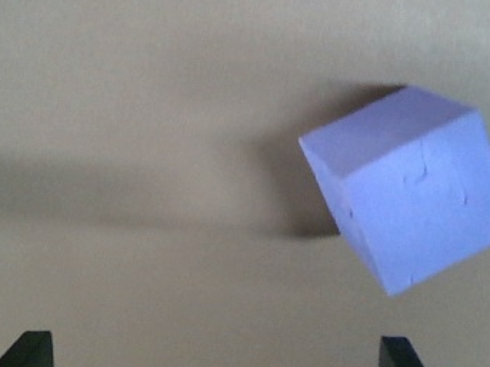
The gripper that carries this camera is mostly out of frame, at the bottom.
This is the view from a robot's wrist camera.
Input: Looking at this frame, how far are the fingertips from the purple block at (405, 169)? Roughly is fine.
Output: Something like 0.10m.
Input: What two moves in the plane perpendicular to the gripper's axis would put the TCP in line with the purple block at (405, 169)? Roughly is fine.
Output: Go 0.07m right and 0.05m up.
